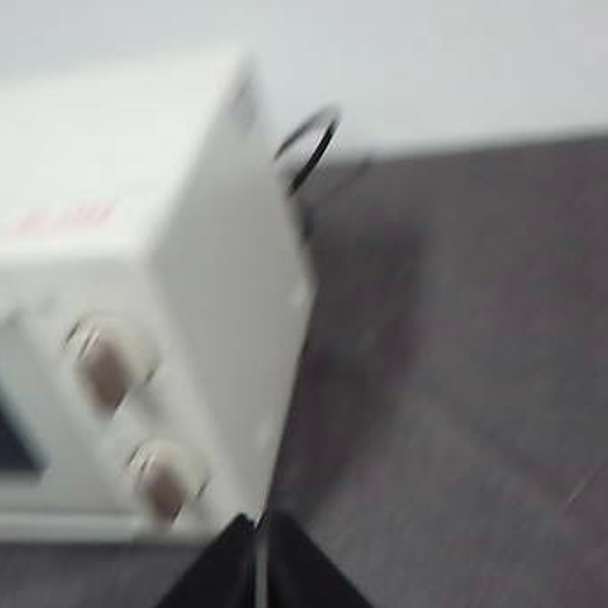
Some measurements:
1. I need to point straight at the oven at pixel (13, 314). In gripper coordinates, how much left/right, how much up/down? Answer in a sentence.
Move the gripper 0.098 m left and 0.032 m down.
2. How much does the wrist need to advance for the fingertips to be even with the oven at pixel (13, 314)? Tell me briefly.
Estimated 0.200 m.
